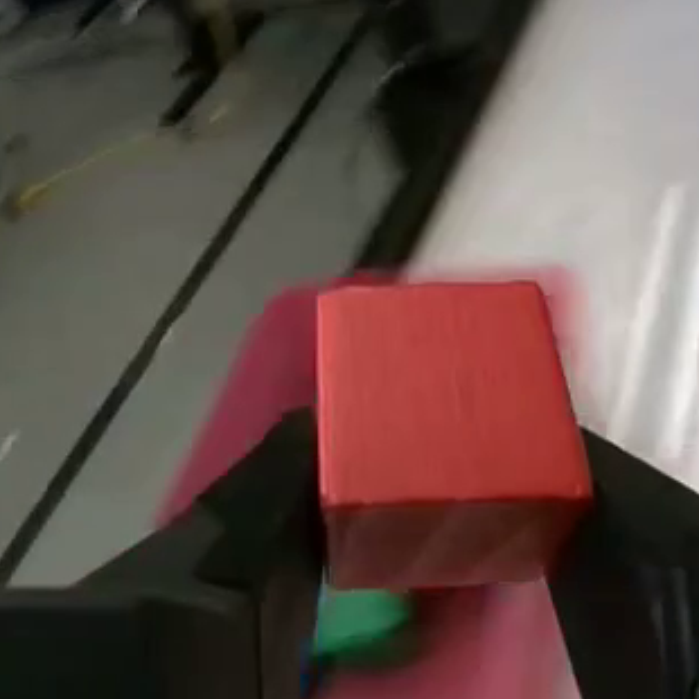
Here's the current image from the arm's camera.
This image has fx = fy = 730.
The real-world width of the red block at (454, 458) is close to 1.1 inches.
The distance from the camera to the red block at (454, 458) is 3.1 inches.
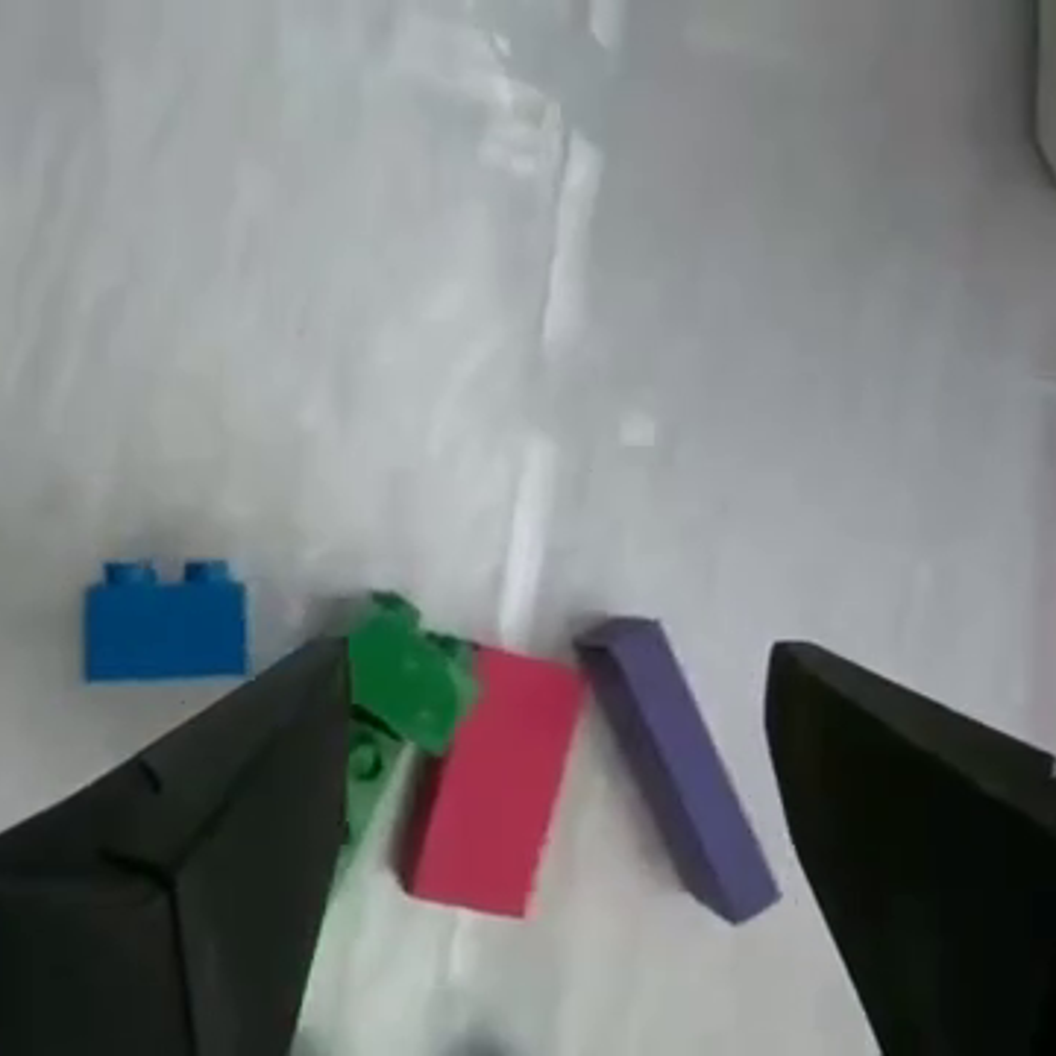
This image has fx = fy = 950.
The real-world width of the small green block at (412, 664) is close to 0.8 inches.
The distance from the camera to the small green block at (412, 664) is 8.1 inches.
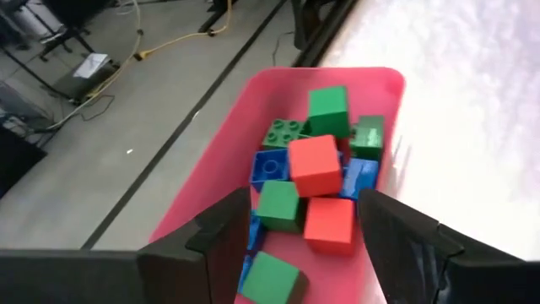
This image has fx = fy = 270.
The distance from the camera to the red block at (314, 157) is 7.1 inches.
